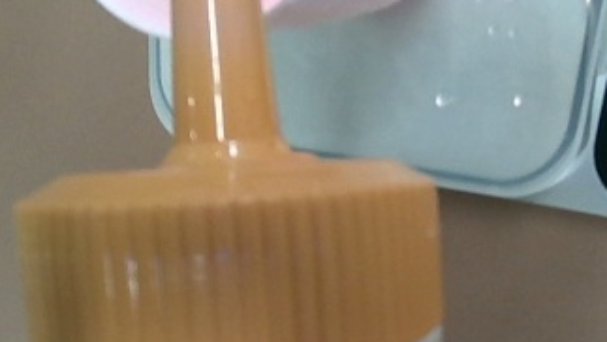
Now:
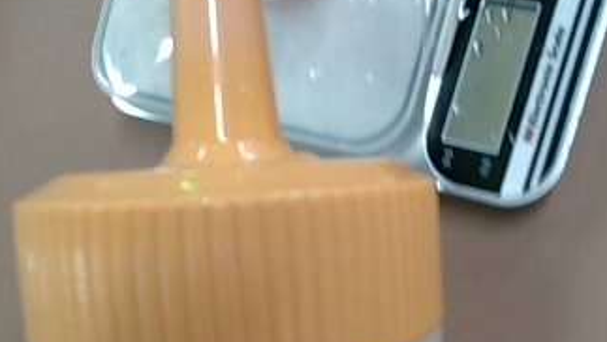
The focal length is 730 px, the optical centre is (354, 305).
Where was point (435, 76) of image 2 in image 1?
[600, 74]
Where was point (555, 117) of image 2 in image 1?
out of view
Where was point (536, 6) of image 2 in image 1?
out of view
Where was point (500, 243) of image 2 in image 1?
out of view
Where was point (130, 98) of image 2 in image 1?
hidden
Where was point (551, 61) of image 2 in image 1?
out of view
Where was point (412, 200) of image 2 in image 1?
moved
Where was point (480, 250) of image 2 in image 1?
out of view
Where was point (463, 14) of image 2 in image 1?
out of view
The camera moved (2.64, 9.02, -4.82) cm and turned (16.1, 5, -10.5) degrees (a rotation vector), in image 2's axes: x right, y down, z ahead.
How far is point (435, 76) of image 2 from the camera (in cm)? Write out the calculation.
Match in image 1: (600, 74)
Lens distortion: small
Without the rotation = (600, 74) rotated by (-16.1, -5, 10.5) degrees = (540, 328)
Parallax in y = 328 − 76 = 252 px
Pixels from centre = 328 − 305 = 23 px
Depth = (focal length × move down − pixels from centre × move ahead) ÷ parallax = (730 × 9.02 − 23 × (-4.82)) ÷ 252 = (6584.6 − (-110.86)) ÷ 252 = 6695.46 ÷ 252 = 26.6 cm
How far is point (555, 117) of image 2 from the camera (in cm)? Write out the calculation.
Match in image 1: out of view, so can't triangulate
Estimated depth ≈ 25.2 cm
